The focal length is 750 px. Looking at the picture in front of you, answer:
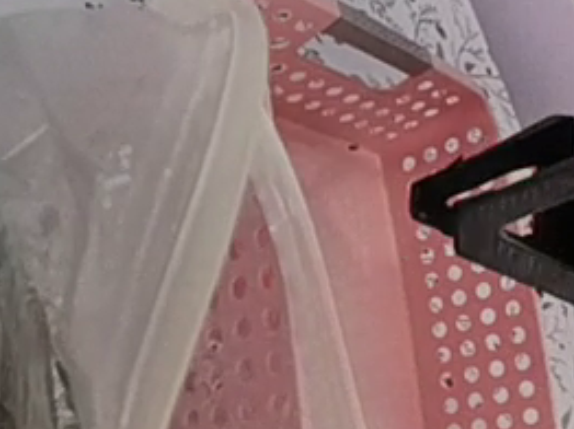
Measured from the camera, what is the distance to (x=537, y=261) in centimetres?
23.6

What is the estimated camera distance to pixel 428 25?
63.0cm

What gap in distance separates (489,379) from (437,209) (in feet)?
0.520

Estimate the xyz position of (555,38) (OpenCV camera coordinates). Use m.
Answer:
(0.288, -0.173, 0.742)

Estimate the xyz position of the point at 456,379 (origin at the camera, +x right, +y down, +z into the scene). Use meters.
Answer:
(0.099, 0.095, 0.421)

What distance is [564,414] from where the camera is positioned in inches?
23.39

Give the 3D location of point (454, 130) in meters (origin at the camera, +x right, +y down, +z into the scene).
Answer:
(0.101, -0.048, 0.441)

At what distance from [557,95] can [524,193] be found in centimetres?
56.4

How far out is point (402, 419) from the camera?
412mm

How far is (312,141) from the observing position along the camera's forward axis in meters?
0.428

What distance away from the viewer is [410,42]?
1.256ft

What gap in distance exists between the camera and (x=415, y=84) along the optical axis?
0.409 meters

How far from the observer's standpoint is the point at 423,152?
453 millimetres

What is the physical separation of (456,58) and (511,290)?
29.8cm

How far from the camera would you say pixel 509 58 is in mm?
778
